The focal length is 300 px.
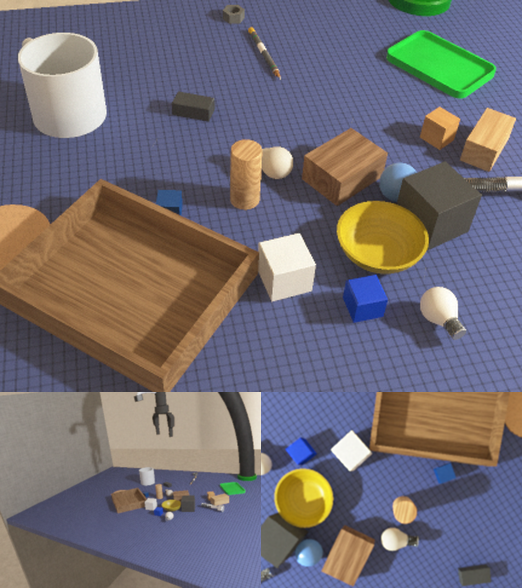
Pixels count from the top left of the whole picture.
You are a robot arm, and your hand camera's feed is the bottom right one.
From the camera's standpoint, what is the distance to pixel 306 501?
17.68 inches

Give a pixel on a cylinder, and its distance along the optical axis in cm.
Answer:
(404, 510), 38.8 cm

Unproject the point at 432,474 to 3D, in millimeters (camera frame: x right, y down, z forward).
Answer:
(60, -23, 453)

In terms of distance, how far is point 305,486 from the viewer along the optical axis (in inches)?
17.62

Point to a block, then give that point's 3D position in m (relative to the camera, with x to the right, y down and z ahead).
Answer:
(348, 555), at (-0.063, 0.094, 0.425)

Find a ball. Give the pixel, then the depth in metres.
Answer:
(308, 552), 0.419 metres

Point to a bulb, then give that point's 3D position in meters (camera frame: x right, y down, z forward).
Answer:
[398,539], at (0.009, 0.071, 0.427)

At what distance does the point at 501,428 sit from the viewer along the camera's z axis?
420 mm

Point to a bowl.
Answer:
(303, 498)

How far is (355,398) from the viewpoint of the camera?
44.5cm

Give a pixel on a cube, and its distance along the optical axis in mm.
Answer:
(444, 473), 431 mm

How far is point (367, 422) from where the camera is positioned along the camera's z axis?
0.447m

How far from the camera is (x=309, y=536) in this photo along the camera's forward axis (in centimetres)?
45.7

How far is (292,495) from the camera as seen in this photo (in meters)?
0.447

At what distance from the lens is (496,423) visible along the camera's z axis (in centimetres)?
42.9
